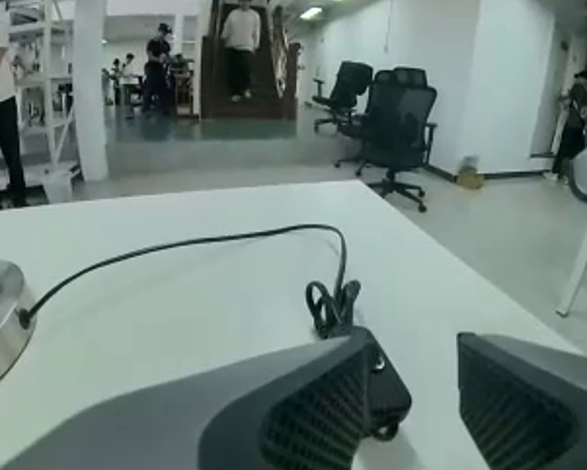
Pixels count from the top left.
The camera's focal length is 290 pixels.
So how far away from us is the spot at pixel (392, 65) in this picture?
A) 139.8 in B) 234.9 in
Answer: A) 139.8 in
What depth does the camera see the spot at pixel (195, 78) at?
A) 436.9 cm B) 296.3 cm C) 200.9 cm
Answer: A) 436.9 cm
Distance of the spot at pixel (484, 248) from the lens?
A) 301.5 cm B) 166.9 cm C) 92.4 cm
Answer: B) 166.9 cm
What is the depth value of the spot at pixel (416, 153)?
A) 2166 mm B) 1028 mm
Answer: A) 2166 mm
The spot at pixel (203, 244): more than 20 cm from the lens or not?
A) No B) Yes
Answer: B) Yes
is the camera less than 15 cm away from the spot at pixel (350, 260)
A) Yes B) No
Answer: B) No
